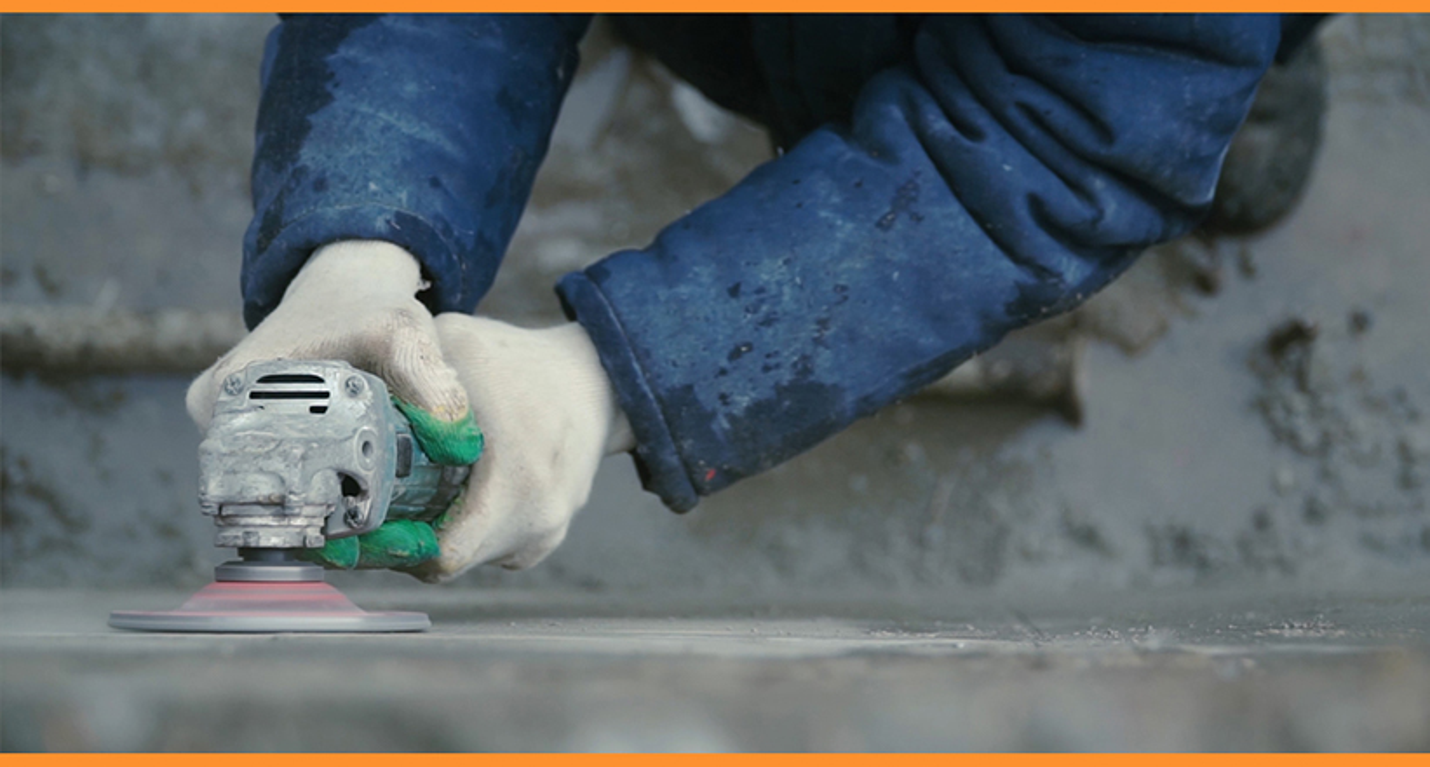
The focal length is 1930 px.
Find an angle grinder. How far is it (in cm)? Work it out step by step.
Pixel: (302, 495)
Edges: (218, 631), (371, 377)
Size in pixels = √((371 - 218)² + (631 - 377)²) = 297 px
True size ≈ 11.4 cm
Depth = focal length × true size / size in pixels = 1930 × 11.4 / 297 = 74.1 cm
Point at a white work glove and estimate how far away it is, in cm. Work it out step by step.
Pixel: (364, 339)
Edges: (281, 307), (465, 394)
Size in pixels = √((465 - 281)² + (394 - 307)²) = 204 px
True size ≈ 8.5 cm
Depth = focal length × true size / size in pixels = 1930 × 8.5 / 204 = 80.4 cm
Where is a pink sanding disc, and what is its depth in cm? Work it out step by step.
Pixel: (270, 612)
Edges: (114, 612), (431, 623)
Size in pixels = √((431 - 114)² + (623 - 612)²) = 317 px
True size ≈ 12.2 cm
Depth = focal length × true size / size in pixels = 1930 × 12.2 / 317 = 74.3 cm
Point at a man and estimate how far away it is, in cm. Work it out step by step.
Pixel: (728, 286)
Edges: (197, 382), (1234, 129)
Size in pixels = √((1234 - 197)² + (382 - 129)²) = 1067 px
True size ≈ 47.9 cm
Depth = focal length × true size / size in pixels = 1930 × 47.9 / 1067 = 86.6 cm
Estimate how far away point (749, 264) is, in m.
0.858
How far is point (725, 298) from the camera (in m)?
0.853
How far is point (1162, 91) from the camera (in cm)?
85.3
